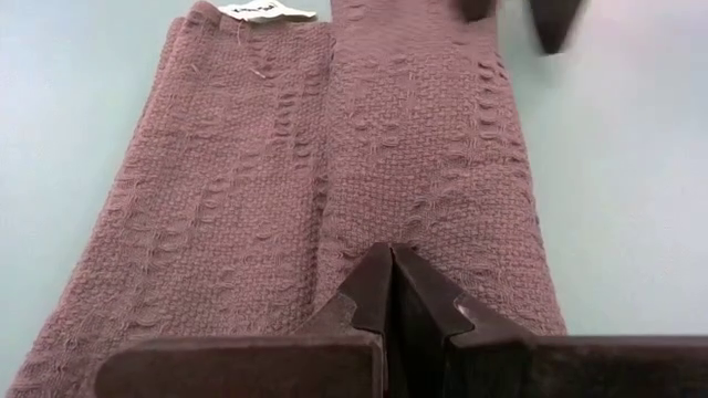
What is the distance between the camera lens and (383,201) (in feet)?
0.39

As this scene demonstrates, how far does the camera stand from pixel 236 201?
138 mm

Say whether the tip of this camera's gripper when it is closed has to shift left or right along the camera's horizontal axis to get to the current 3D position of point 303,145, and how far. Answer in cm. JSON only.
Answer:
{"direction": "left", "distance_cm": 3.2}

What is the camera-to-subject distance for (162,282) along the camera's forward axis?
12.5 centimetres

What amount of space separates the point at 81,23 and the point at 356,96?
16.4cm

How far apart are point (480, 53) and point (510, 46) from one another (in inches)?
1.53

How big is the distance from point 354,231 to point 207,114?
0.09 metres

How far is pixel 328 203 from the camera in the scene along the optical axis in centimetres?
12.3

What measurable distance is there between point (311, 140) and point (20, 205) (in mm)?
123

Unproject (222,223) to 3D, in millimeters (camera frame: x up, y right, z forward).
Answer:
(-8, -50, 134)

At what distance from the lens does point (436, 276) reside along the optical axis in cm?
8.3

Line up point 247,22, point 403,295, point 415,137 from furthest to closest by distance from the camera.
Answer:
point 247,22
point 415,137
point 403,295

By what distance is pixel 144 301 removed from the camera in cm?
12.2

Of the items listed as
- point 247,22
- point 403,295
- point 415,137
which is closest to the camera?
point 403,295

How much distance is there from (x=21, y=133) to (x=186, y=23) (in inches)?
3.49

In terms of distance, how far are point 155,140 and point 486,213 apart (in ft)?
0.42

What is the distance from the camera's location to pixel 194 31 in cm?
16.3

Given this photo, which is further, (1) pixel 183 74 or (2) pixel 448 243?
(1) pixel 183 74

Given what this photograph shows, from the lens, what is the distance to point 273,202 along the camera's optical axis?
136 mm

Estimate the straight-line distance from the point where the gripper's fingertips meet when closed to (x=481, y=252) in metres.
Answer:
0.03

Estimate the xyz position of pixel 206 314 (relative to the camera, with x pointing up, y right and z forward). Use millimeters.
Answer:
(-38, -51, 121)

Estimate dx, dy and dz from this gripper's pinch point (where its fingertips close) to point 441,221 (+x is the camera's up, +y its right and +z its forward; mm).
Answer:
(13, 16, 2)

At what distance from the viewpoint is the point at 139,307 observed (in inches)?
4.78

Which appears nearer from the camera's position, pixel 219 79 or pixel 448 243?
pixel 448 243

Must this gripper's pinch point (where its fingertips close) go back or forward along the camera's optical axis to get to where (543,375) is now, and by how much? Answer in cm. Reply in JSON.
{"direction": "back", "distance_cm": 7.3}

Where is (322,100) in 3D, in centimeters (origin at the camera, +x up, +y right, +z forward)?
(4.4, -1.5, 15.3)
